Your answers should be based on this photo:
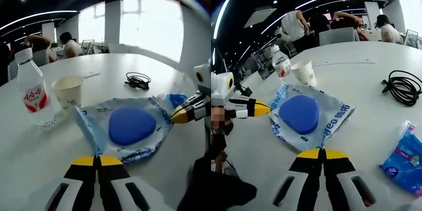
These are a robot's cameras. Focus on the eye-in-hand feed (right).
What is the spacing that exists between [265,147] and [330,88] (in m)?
0.25

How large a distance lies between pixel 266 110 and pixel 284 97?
65 mm

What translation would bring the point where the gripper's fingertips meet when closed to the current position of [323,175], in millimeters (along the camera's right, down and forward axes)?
(-6, 60, -2)

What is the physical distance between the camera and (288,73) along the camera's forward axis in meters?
0.30

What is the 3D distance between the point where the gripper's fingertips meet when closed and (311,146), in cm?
3.9

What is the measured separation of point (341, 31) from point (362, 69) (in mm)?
850

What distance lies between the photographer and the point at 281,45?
8.187 feet

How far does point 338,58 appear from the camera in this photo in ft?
1.46

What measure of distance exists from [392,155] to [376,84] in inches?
7.98

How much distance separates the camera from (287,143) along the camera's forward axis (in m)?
0.19

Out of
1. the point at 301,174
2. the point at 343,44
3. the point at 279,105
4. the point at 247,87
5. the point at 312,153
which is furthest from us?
the point at 247,87

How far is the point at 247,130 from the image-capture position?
10.85 inches

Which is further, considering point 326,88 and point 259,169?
point 326,88

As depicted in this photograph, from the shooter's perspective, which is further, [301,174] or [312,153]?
[312,153]

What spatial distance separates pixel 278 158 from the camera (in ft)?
0.55

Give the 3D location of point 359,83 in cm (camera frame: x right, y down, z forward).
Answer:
(13.0, -6.8, 25.3)

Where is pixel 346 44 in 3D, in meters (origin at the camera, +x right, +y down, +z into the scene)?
(0.261, -0.552, 0.678)

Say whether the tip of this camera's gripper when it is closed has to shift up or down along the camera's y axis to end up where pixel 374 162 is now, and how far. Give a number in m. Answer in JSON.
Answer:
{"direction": "down", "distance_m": 0.036}

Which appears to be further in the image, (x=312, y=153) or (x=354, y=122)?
(x=354, y=122)

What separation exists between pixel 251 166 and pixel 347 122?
0.28m

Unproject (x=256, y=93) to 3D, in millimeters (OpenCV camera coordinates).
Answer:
(-382, -82, 504)

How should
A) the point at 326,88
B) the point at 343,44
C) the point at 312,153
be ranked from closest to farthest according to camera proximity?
the point at 312,153 → the point at 326,88 → the point at 343,44

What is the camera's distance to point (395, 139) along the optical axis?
11.7cm

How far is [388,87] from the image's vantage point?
182mm

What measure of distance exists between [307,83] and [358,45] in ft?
1.96

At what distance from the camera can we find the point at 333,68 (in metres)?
0.37

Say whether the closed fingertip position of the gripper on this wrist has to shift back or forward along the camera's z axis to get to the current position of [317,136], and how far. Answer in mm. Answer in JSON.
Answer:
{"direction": "forward", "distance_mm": 37}
